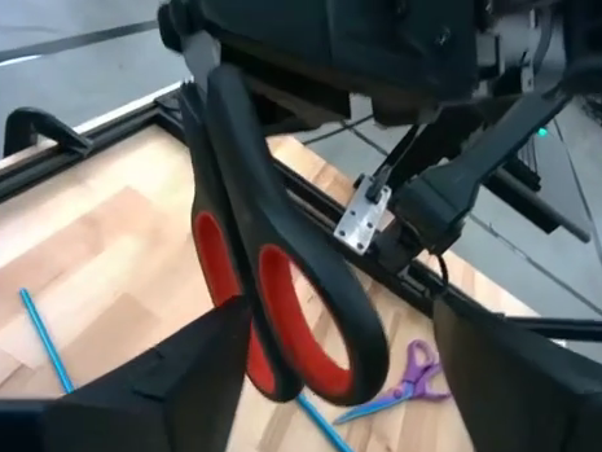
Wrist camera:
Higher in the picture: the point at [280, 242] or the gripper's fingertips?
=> the point at [280, 242]
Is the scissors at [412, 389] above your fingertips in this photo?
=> no
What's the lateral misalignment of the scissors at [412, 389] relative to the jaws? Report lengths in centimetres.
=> right: 10.7cm
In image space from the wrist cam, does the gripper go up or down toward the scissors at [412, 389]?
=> down
